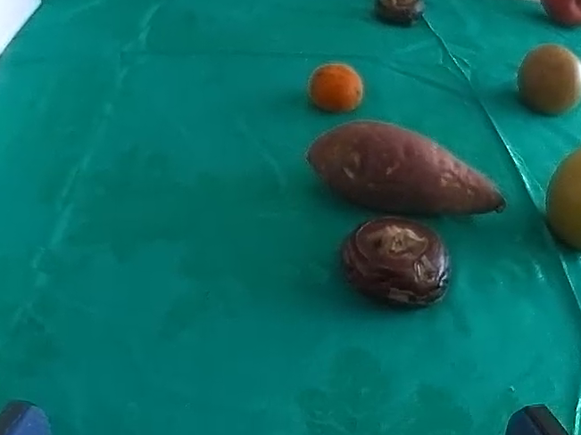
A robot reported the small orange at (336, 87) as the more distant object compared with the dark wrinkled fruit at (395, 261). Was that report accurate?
Yes.
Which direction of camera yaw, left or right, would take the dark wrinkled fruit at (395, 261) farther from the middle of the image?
Left.
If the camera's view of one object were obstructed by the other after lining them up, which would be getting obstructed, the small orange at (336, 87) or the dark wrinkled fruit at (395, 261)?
The small orange.
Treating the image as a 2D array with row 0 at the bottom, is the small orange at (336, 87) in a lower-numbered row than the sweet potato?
No.
